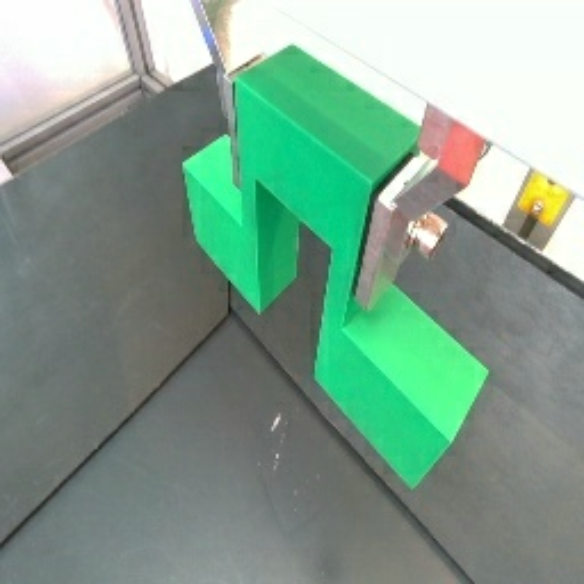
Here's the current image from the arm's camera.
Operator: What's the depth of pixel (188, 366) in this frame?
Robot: 42 cm
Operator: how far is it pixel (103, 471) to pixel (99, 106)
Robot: 60 cm
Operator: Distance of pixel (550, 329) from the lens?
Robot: 29 cm
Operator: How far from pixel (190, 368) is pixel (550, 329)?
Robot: 35 cm
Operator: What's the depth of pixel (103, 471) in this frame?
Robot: 36 cm
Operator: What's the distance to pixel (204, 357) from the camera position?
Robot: 43 cm
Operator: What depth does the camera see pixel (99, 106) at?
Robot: 73 cm
